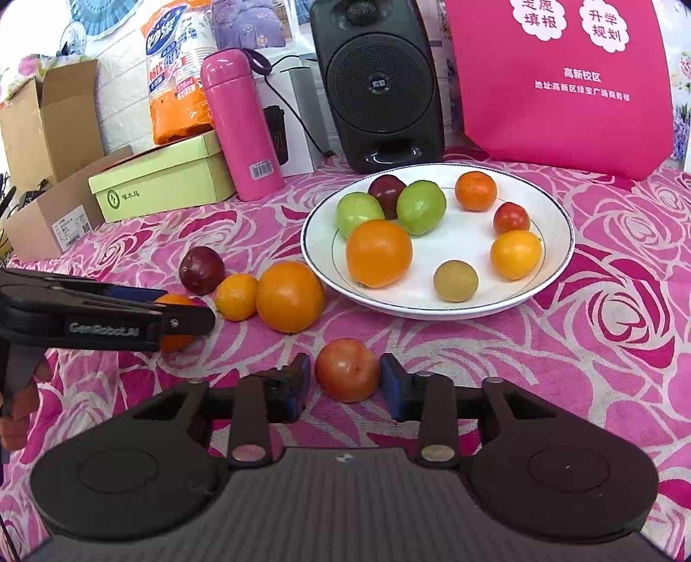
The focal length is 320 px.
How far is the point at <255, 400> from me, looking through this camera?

It's roughly 7.7 centimeters from the lens.

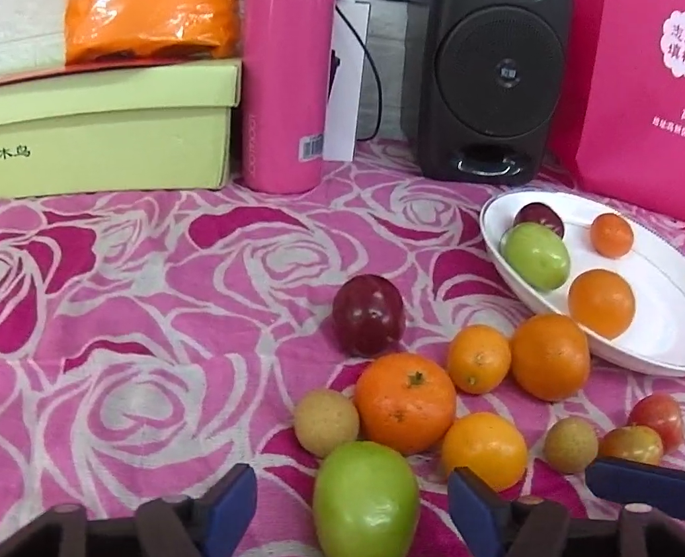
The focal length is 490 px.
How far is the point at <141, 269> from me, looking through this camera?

It's roughly 26.0 centimeters from the lens.

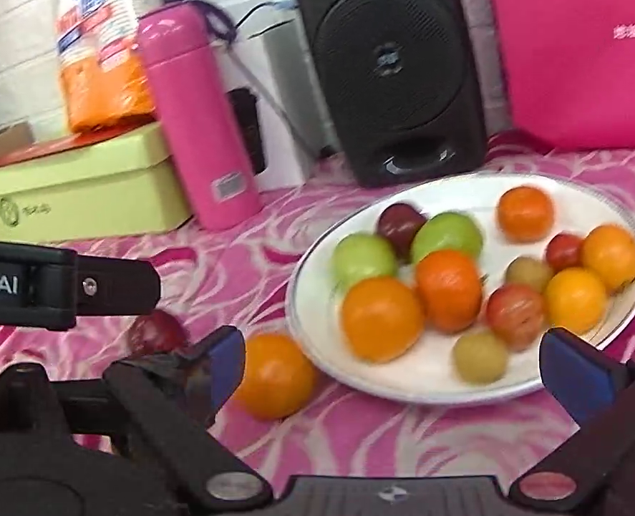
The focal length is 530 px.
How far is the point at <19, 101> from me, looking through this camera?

It's roughly 64.6 centimeters from the lens.

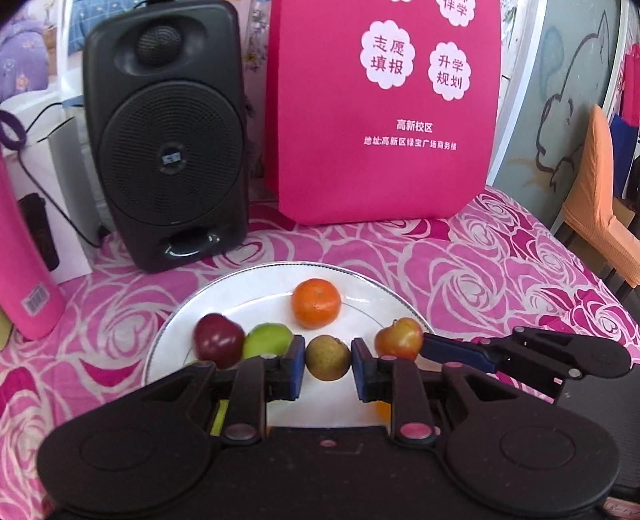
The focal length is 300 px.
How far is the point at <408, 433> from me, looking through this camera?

It's roughly 5.8 centimeters from the lens.

